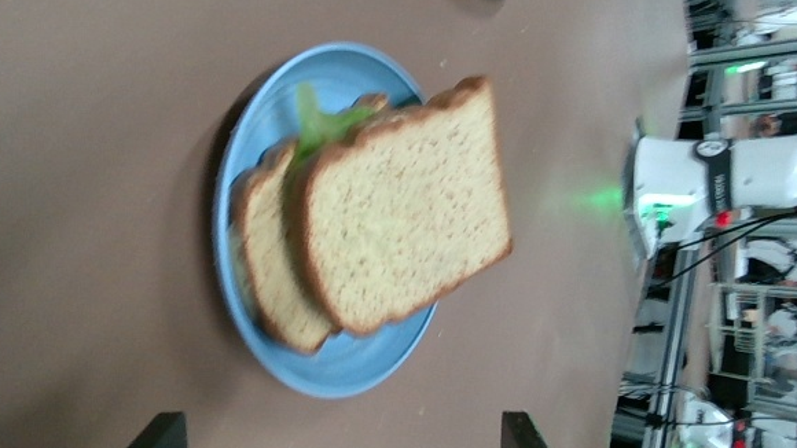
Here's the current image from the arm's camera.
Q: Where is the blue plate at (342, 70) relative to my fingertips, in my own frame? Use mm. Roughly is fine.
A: left by 12, up by 139, forward by 171
